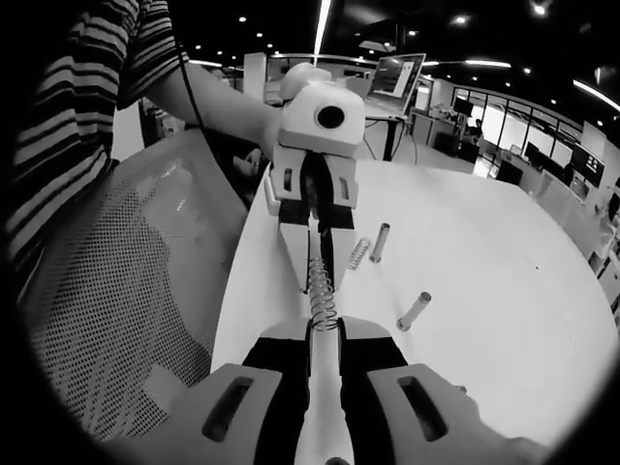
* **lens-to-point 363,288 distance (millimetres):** 235
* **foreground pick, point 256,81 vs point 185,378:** point 185,378
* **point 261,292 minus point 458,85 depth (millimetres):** -3545
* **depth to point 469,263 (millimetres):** 267
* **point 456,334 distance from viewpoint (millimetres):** 175
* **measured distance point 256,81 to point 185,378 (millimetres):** 6044
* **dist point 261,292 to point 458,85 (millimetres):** 6893
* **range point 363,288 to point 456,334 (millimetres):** 132
